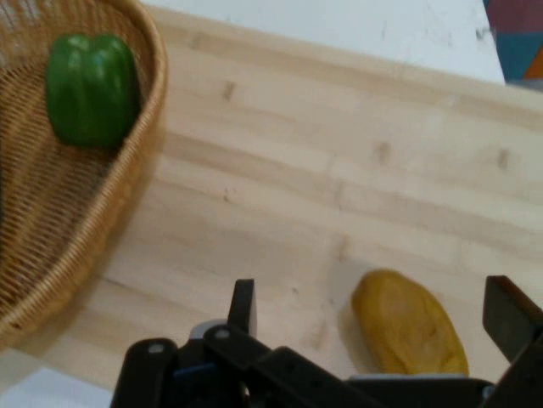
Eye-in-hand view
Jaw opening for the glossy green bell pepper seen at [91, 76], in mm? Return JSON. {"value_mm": 70}
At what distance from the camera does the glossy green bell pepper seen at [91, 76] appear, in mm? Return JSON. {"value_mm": 388}
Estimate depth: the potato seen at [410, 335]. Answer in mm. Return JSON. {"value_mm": 317}
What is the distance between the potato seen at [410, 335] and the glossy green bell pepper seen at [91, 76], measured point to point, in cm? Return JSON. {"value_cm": 29.1}
